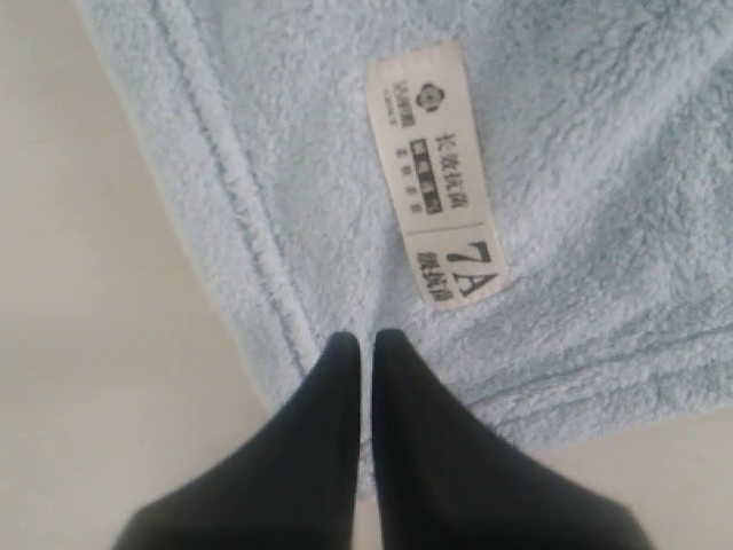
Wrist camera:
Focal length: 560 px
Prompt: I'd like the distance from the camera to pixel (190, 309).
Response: around 149 mm

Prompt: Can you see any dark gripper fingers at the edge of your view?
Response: Yes, two dark gripper fingers are visible at the bottom of my view.

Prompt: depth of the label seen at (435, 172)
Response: around 120 mm

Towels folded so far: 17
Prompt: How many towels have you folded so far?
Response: 17 towels.

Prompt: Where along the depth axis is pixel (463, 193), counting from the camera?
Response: around 121 mm

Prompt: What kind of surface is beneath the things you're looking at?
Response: They are on a plain, pale beige surface.

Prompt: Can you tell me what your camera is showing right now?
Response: I see a fluffy light blue cloth with a printed off-white tag, lying on a pale surface, with my dark gripper fingers in front of it.

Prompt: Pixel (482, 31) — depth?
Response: around 110 mm

